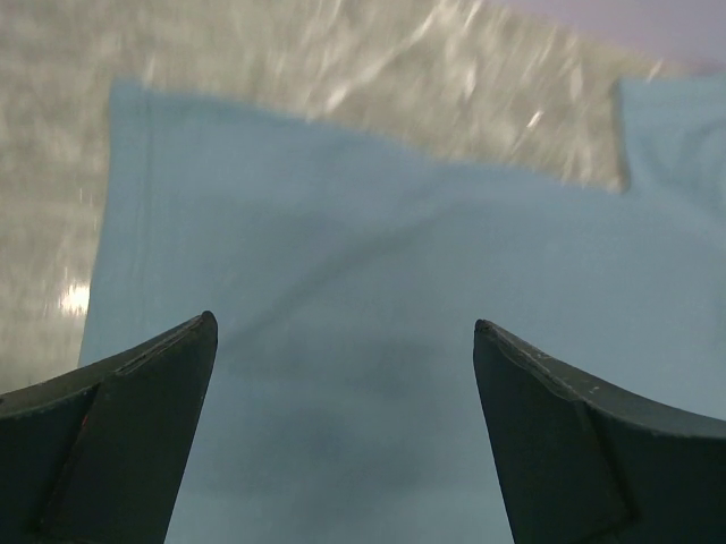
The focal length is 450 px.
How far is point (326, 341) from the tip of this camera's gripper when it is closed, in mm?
130

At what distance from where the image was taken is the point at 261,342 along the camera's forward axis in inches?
10.44

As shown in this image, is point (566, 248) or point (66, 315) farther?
point (566, 248)

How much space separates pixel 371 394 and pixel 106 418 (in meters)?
0.207

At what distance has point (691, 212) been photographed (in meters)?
0.378

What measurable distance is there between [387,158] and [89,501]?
0.264 meters

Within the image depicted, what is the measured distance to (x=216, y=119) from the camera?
0.905ft

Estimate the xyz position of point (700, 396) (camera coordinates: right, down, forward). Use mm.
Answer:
(273, 98, 353)

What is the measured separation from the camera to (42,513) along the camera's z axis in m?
0.071

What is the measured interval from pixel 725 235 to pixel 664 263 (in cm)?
7.9

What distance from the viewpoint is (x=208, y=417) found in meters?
0.252

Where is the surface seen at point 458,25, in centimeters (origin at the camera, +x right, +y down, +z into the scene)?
(7.5, -19.1, 33.6)

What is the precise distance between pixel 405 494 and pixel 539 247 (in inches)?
7.74

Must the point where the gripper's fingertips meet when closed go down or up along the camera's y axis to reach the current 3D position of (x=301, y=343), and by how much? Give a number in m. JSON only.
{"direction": "down", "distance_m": 0.025}

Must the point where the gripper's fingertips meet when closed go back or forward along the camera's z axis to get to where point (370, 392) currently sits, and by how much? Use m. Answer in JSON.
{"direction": "forward", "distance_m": 0.130}

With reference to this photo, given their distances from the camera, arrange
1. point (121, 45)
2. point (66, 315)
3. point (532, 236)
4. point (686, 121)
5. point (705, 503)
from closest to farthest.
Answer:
1. point (705, 503)
2. point (66, 315)
3. point (121, 45)
4. point (532, 236)
5. point (686, 121)

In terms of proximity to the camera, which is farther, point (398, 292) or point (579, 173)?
point (579, 173)

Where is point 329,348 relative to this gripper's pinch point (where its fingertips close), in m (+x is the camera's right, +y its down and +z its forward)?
(-0.014, 0.028, 0.127)

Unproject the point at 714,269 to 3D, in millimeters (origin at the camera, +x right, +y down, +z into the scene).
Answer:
(302, -5, 376)

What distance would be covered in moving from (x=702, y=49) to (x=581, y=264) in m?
0.228

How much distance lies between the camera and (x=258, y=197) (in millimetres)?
276

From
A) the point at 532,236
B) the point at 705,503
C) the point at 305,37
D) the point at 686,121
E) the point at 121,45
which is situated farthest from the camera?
the point at 686,121

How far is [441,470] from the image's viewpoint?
28.5cm

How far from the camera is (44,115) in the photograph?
24.9 centimetres

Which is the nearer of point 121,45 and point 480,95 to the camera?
point 121,45

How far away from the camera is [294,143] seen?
0.288m

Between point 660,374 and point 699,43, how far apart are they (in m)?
0.281
